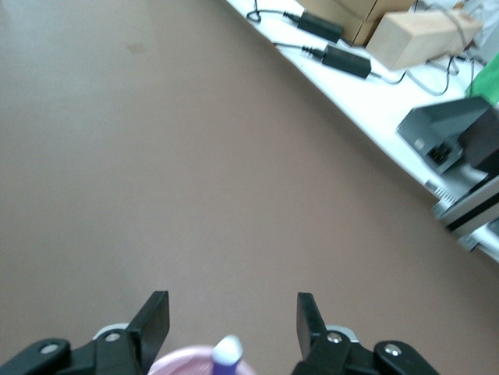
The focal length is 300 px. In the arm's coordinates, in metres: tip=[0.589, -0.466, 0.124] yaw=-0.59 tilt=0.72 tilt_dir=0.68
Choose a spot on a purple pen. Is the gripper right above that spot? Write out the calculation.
Purple pen: at (227, 354)
Spot straight below the gripper: (204, 341)
Gap right in the picture ≈ 0.011 m
Gap up in the picture ≈ -0.015 m
Picture right, in the arm's axes = (cos(yaw), sin(yaw)) = (cos(-0.59), sin(-0.59)) = (0.831, -0.556)
Picture up, in the arm's axes = (-sin(yaw), cos(yaw)) = (0.556, 0.831)
Move = gap right × picture right + gap up × picture up = 0.011 × (0.831, -0.556) + (-0.015) × (0.556, 0.831) = (0.001, -0.019) m
Goal = tip + move = (0.589, -0.466) + (0.001, -0.019) = (0.590, -0.485) m
Length of the move = √(0.001² + (-0.019)²) = 0.019 m
Lined up (within 0.02 m)? 0.019 < 0.02, so yes
